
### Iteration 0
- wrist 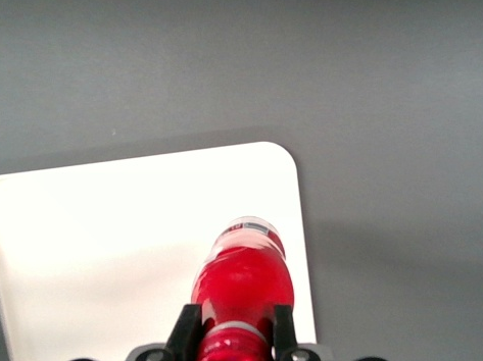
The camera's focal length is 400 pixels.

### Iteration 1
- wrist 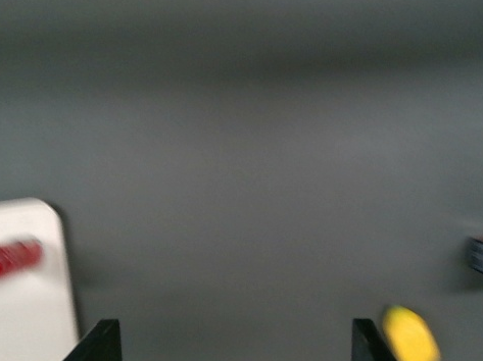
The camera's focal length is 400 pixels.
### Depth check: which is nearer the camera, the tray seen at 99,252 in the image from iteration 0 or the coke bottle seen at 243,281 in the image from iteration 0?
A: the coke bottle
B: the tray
A

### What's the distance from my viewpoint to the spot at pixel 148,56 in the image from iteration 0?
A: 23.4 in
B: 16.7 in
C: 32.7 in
B

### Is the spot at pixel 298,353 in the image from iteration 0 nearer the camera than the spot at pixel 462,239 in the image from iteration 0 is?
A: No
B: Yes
B

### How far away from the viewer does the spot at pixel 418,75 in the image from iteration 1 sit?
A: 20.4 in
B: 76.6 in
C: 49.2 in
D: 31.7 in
A

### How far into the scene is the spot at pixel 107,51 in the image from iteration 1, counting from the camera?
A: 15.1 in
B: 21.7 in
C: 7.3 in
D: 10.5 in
B

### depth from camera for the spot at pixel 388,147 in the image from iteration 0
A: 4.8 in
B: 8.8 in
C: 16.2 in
C

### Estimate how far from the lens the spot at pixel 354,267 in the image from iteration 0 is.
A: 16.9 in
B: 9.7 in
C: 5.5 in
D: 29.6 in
A

